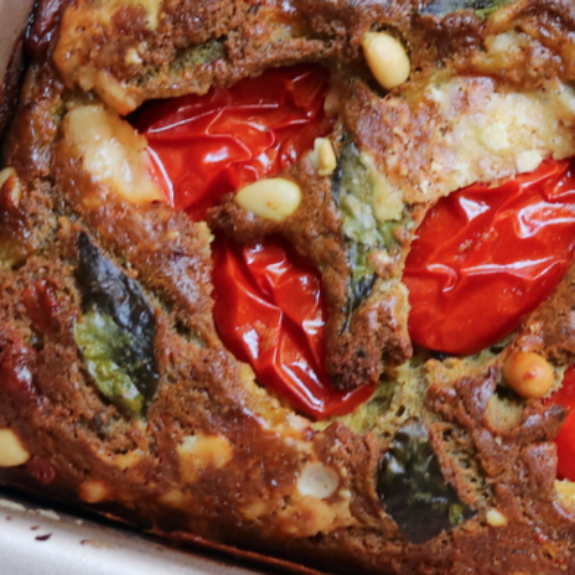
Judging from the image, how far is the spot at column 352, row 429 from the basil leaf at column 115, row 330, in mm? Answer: I get 37 mm.
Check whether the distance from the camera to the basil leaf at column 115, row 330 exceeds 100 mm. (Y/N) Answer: Y
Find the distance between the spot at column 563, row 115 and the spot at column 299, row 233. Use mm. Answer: Roughly 42 mm.
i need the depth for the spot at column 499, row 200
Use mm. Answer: Depth: 295 mm.
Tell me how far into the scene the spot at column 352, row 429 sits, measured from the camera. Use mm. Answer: Looks like 295 mm.
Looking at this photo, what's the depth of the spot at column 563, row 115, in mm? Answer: The camera is 297 mm from the spot at column 563, row 115.
